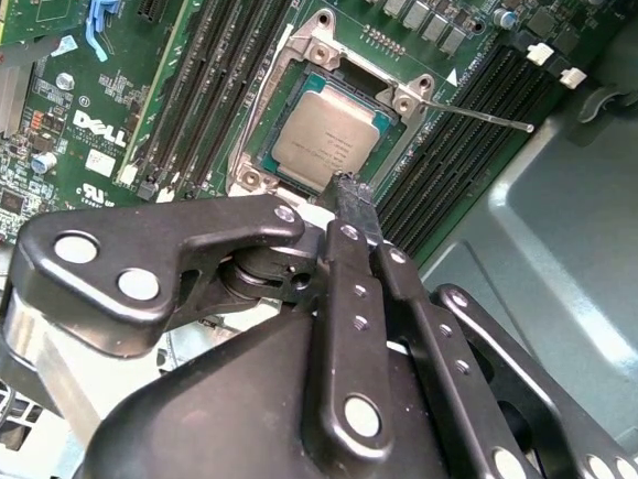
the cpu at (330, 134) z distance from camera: 8.2 inches.
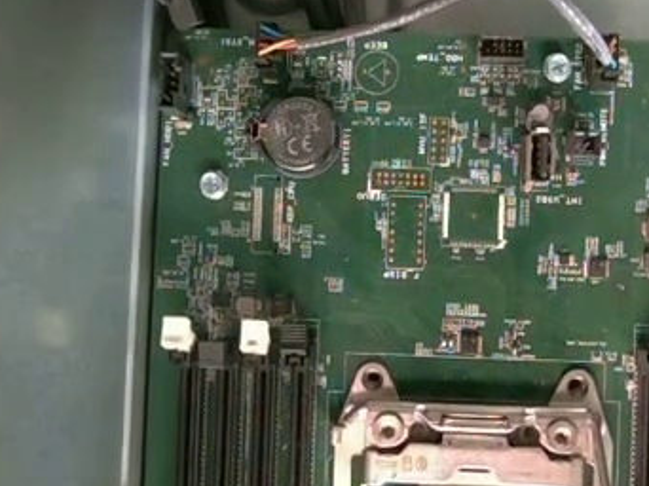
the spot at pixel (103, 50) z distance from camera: 7.5 inches.
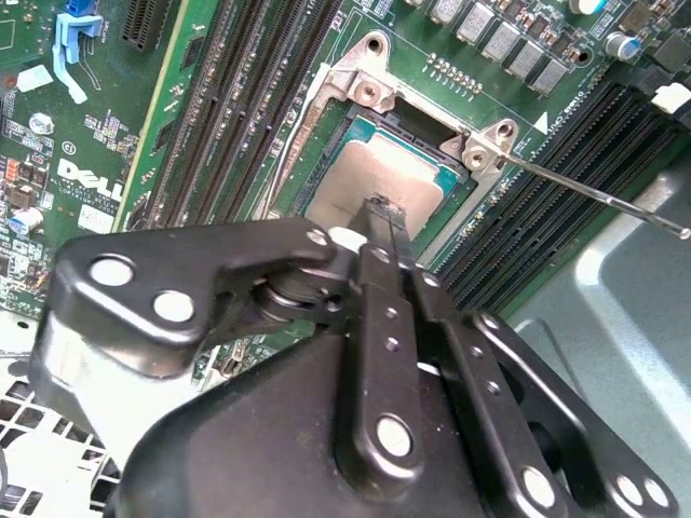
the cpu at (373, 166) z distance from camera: 6.1 inches.
